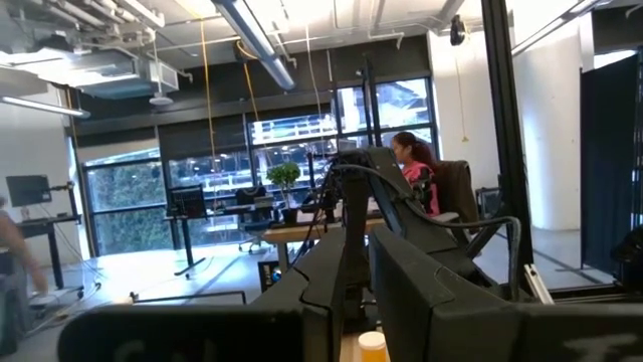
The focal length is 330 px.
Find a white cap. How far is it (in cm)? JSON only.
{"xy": [372, 341], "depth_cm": 53.3}
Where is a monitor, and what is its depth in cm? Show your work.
Position in the image: (30, 190)
Endpoints: (26, 176), (31, 204)
Apparent span = √((31 - 26)² + (204 - 176)²) = 28 px
Physical span ≈ 30.3 cm
Distance = focal length × physical span / apparent span = 330 × 30.3 / 28 = 357.1 cm
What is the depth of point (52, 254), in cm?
370.3
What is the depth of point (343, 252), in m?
0.086
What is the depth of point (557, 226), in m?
3.637
